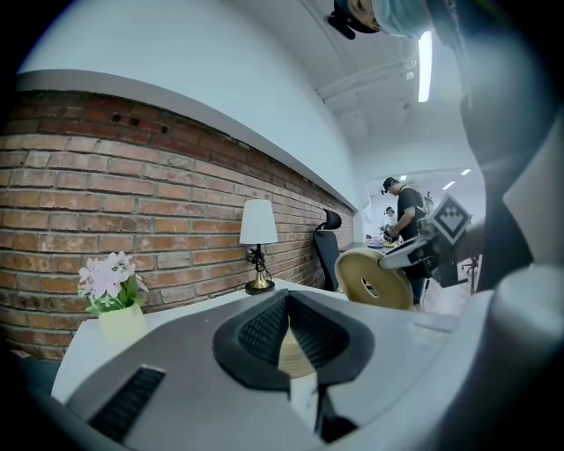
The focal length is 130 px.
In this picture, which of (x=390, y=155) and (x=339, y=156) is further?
(x=390, y=155)

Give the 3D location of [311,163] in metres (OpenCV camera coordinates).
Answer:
(0.199, -0.450, 0.907)

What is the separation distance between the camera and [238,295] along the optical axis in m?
0.492

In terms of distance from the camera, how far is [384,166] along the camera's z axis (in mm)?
2241

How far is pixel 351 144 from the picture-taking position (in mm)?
2642

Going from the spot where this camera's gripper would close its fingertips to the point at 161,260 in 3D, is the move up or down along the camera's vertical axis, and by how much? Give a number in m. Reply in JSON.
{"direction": "down", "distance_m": 0.062}

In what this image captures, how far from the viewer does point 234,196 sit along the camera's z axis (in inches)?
22.81

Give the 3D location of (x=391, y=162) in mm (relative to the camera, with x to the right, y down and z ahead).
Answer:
(2196, -1284, 2138)

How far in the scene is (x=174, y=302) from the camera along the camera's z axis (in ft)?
1.138

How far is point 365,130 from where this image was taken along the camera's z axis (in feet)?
7.424

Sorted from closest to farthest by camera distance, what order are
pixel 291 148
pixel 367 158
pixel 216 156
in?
pixel 216 156 < pixel 291 148 < pixel 367 158

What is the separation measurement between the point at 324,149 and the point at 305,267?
112.5 centimetres

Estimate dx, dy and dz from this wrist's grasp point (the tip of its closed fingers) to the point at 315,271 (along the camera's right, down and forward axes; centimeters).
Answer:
(27.0, 36.8, 103.8)

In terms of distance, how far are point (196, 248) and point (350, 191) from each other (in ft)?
7.161

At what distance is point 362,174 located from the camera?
253.8cm

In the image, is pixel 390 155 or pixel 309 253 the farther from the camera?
pixel 390 155

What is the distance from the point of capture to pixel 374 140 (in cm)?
230.2

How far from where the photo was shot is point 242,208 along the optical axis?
61.1cm

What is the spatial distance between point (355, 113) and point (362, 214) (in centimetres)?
202.6

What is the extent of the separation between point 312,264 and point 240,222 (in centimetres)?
77.3

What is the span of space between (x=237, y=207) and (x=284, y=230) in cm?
35.3

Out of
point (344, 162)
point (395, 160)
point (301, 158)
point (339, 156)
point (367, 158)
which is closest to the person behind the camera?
point (301, 158)

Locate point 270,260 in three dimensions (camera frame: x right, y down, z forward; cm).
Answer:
(-7.5, 20.0, 73.7)

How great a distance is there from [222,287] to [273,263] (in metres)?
0.319

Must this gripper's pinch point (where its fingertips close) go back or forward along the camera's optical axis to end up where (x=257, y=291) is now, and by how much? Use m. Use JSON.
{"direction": "forward", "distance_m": 0.387}

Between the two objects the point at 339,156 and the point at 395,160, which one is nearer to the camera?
the point at 339,156

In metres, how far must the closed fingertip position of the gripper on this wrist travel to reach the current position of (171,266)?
0.472
